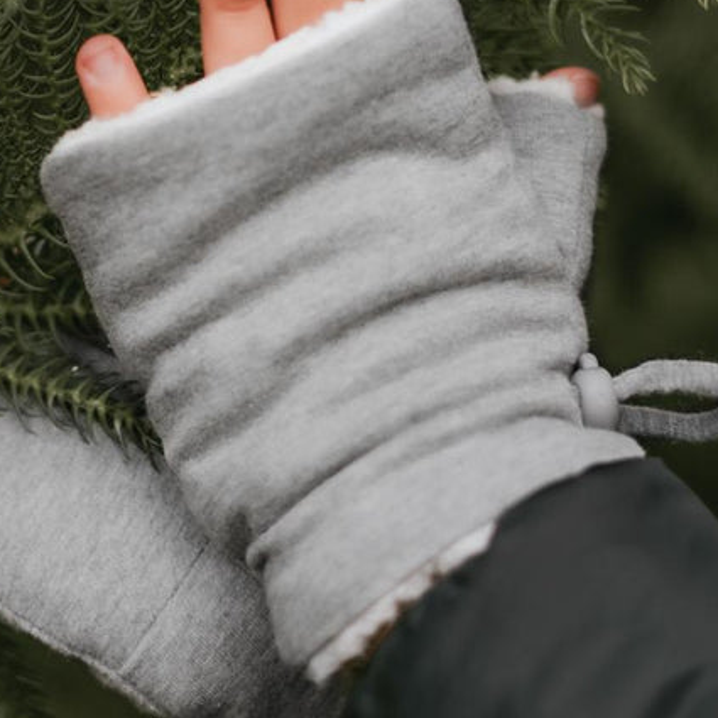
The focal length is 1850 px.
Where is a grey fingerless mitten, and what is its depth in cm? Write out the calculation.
Location: (337, 306)
Edge pixels: (276, 48), (397, 605)
Apparent span = sqrt((397 - 276)^2 + (605 - 48)^2) = 570 px
True span ≈ 12.1 cm
Distance = focal length * true span / apparent span = 1850 * 12.1 / 570 = 39.3 cm
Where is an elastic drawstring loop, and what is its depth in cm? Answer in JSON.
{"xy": [666, 382], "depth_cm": 41.5}
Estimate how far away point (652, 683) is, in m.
0.383
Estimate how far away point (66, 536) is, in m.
0.425
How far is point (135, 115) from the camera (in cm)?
38.9
